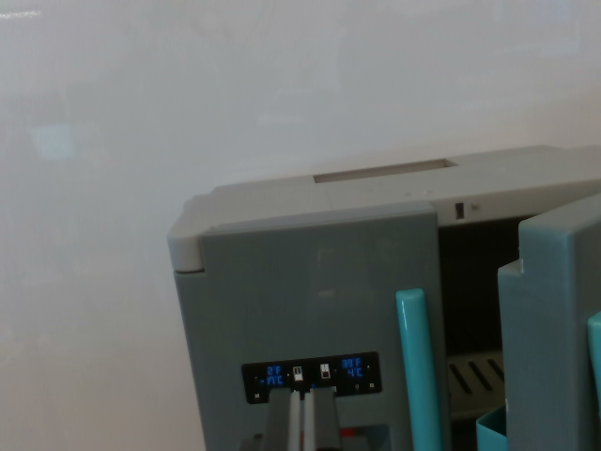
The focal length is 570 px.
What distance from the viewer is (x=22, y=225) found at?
1.926ft

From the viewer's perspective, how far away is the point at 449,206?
381mm

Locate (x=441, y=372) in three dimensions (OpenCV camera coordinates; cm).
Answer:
(9.0, 9.2, 37.8)

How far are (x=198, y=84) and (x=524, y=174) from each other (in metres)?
0.320

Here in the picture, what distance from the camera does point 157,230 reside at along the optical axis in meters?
0.599

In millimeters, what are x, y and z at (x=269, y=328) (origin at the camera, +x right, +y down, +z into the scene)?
(-23, 62, 369)

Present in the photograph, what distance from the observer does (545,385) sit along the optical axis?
0.316 metres

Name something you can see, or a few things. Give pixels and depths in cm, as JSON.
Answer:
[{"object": "dark display", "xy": [312, 376], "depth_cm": 37.8}, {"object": "teal handle", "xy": [421, 371], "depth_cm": 36.4}, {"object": "slotted shelf", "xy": [474, 376], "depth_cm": 48.9}, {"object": "pale wall", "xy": [141, 113], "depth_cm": 57.4}]

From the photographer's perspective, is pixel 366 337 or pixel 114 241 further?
pixel 114 241

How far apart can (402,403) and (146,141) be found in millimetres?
362

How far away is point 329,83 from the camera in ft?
1.914

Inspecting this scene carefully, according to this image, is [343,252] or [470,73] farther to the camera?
[470,73]

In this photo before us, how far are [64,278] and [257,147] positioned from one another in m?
0.244

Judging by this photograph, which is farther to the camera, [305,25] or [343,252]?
[305,25]

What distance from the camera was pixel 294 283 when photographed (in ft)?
1.190

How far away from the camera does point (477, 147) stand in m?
0.613

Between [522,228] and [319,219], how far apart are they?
0.396 ft

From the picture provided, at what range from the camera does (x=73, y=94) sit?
0.566m
